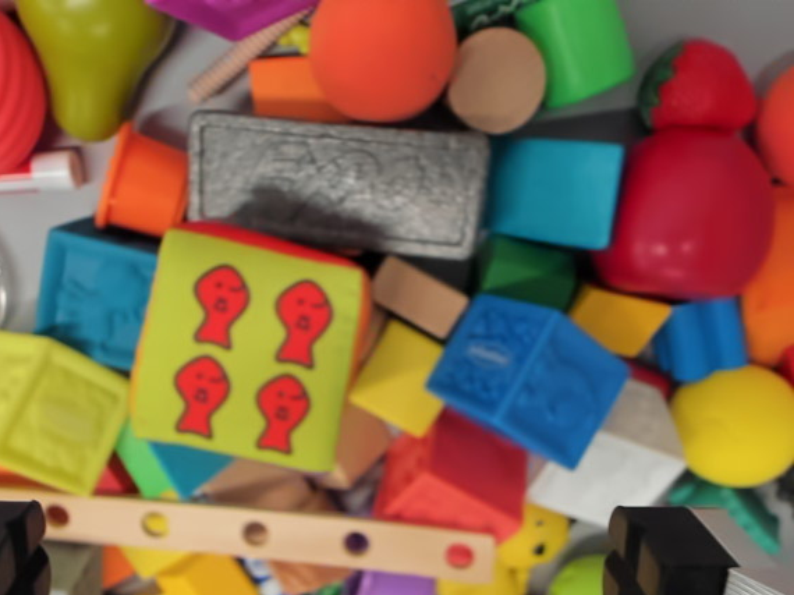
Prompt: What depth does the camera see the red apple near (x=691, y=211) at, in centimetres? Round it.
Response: 29

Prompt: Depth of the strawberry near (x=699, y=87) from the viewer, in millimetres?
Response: 308

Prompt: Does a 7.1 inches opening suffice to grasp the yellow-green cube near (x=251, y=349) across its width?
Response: yes

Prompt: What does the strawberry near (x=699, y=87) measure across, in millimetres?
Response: 48

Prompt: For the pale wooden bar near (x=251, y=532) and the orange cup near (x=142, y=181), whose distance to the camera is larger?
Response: pale wooden bar

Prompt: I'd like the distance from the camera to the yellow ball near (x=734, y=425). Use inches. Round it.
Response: 13

